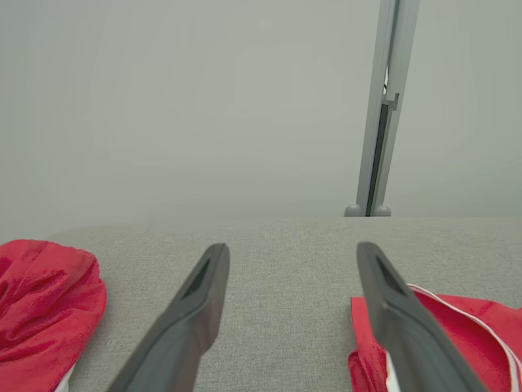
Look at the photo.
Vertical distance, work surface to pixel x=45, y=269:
68 millimeters
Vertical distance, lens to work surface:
209 millimeters
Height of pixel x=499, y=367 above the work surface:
28 millimeters
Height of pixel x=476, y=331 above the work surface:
33 millimeters
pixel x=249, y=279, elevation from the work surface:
0 millimeters
